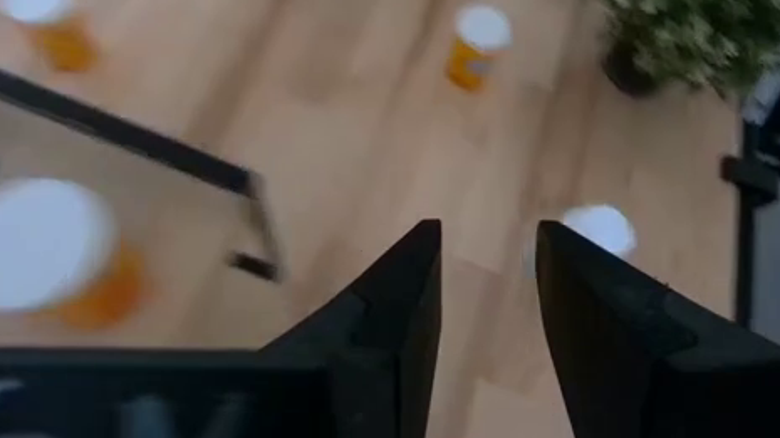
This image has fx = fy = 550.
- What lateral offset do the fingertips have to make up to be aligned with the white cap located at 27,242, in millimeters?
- Left: 150 millimeters
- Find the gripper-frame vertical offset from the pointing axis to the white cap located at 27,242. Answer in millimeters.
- Down: 33 millimeters
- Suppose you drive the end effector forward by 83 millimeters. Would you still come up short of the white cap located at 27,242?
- No
